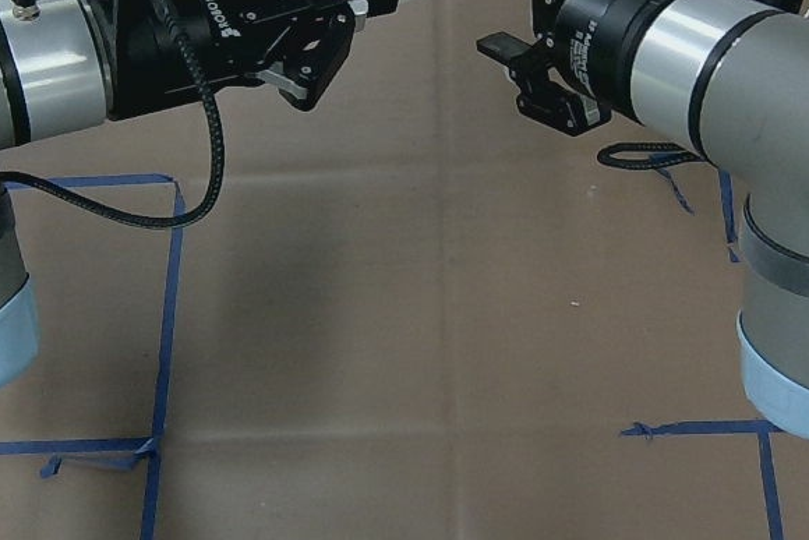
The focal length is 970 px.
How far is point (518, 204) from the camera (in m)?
0.866
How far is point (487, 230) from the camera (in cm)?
86.0
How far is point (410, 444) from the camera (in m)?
0.783
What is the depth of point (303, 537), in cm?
76.0
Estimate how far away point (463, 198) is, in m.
0.871
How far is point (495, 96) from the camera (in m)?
0.910
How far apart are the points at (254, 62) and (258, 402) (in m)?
0.377
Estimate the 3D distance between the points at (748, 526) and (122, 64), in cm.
57.7
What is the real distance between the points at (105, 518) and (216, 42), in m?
0.449
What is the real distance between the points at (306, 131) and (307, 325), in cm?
18.6
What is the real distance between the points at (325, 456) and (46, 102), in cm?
41.8
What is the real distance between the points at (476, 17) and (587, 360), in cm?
35.1
